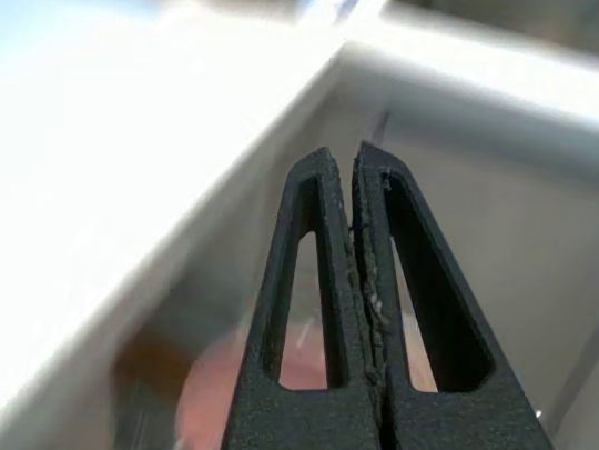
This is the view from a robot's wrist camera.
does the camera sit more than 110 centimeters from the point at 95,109 No
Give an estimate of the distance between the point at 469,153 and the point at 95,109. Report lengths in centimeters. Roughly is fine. 36 centimeters
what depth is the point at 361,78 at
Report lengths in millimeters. 667 millimeters
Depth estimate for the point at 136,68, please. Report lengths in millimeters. 552 millimeters
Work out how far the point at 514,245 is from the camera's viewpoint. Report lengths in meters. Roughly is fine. 0.72 meters
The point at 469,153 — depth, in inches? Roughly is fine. 27 inches
